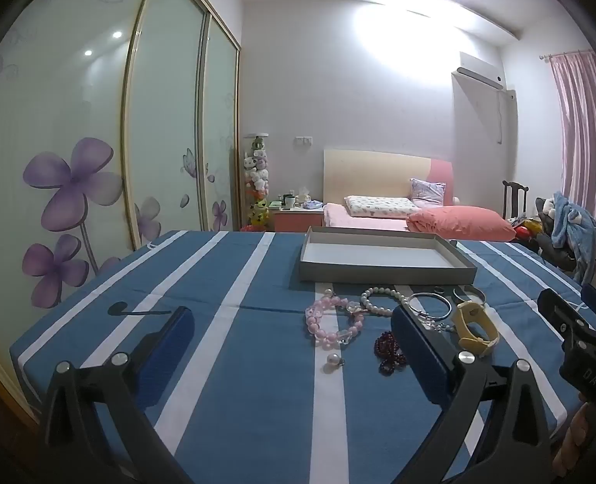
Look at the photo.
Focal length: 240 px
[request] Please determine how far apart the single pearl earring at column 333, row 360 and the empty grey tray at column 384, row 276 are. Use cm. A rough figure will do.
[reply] Approx. 19 centimetres
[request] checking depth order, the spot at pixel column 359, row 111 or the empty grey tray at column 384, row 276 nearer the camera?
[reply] The empty grey tray at column 384, row 276
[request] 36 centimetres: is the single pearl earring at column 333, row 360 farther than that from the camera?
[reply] No
